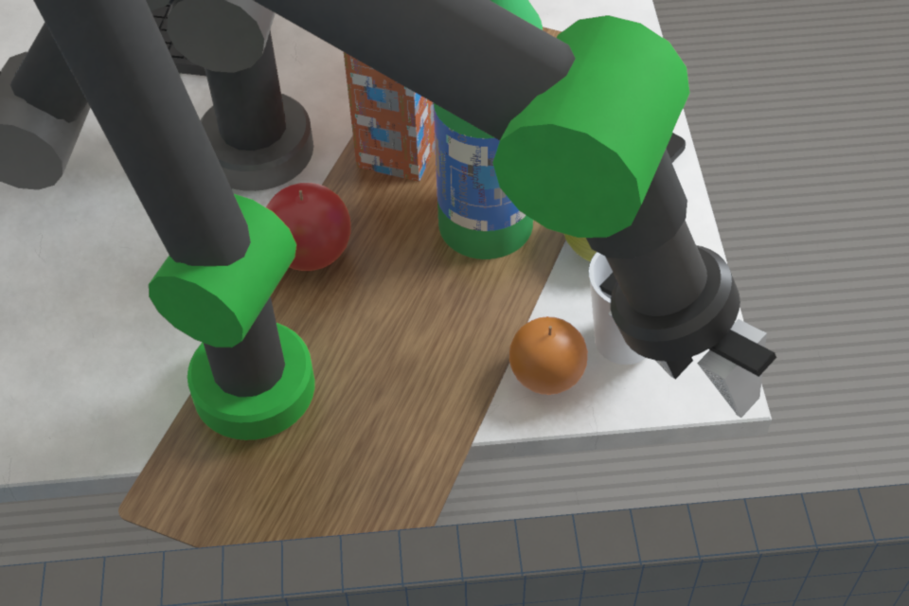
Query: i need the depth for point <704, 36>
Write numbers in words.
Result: Two hundred twenty-nine centimetres
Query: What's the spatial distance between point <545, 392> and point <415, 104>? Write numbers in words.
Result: Twenty-nine centimetres
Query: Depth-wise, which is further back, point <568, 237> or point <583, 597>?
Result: Point <568, 237>
